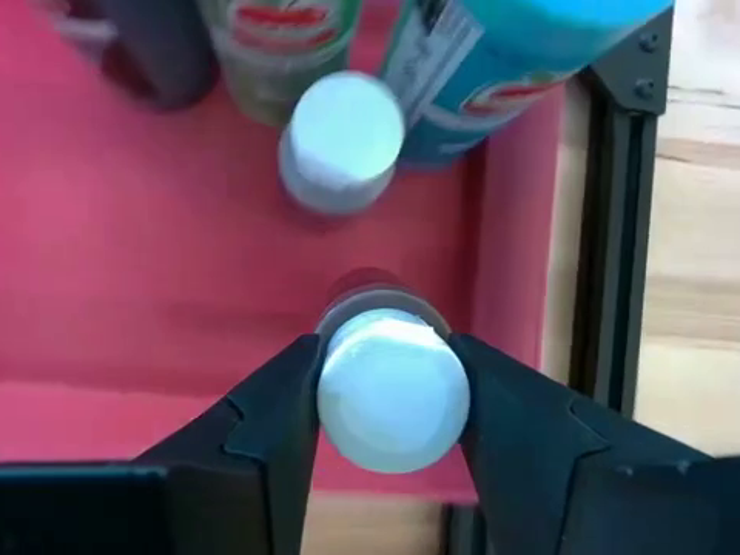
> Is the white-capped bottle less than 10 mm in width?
nope
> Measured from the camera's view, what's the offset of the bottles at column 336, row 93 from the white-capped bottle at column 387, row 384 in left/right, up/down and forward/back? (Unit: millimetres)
9 mm to the left, then 62 mm up, then 31 mm forward
